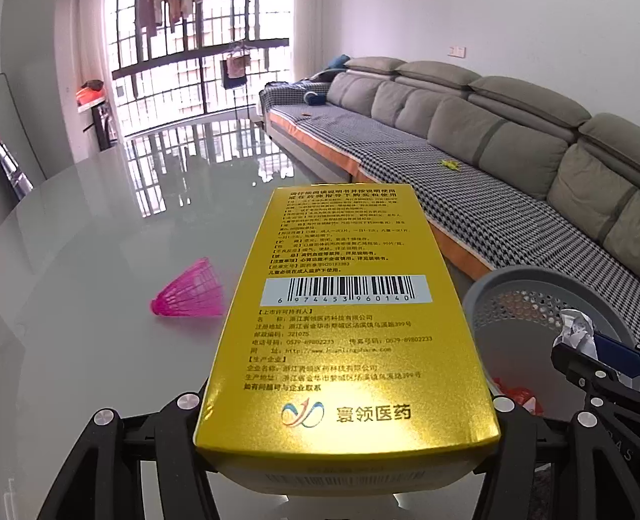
Question: Work out whether the spot at (274, 426) or the spot at (506, 165) is the more distant one.
Answer: The spot at (506, 165) is the farther one.

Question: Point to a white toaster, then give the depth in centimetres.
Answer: There isn't a white toaster in this view.

Question: Would the gold medicine box at pixel (342, 310) be more than 20 cm from the camera in this shot?
Answer: no

